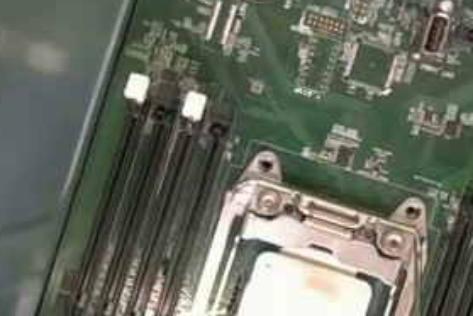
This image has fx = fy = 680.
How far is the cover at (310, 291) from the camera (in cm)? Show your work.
True size ≈ 8.0 cm
Opposite edges: (198, 286), (419, 296)
Apparent size = √((419 − 198)² + (296 − 286)²) = 221 px
Depth = focal length × true size ÷ apparent size = 680 × 8.0 ÷ 221 = 24.6 cm
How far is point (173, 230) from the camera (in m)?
0.243
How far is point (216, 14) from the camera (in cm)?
24.5
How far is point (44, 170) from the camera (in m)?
0.211
